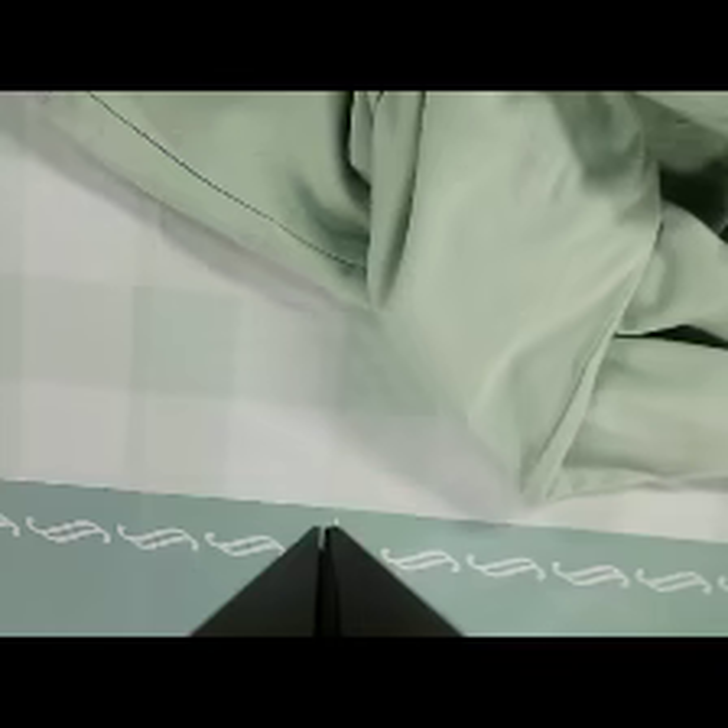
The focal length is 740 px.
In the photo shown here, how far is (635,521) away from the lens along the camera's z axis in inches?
12.64

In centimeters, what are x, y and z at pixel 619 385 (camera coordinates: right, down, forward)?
(11.6, -0.7, 28.6)

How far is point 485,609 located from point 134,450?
167 mm

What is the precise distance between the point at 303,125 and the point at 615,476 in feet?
0.608

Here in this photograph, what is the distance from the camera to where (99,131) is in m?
0.274

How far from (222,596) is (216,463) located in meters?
0.061

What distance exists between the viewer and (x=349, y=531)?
317 millimetres

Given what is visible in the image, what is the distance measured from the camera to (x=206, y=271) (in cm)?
29.0

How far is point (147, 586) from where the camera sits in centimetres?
32.0

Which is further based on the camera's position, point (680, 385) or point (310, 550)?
point (680, 385)

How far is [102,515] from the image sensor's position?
312mm

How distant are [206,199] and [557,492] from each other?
18.1 centimetres

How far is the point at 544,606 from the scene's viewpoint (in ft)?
1.075

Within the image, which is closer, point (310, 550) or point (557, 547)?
point (310, 550)

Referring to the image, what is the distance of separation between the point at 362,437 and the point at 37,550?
5.70 inches

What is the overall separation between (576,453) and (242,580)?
14.9cm

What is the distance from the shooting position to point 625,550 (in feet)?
1.062

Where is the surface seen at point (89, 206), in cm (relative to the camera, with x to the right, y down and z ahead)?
(-8.6, -7.5, 28.2)

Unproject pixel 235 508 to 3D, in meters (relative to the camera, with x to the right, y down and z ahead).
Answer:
(-0.034, 0.044, 0.313)

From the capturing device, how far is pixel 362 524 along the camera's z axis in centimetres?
31.7
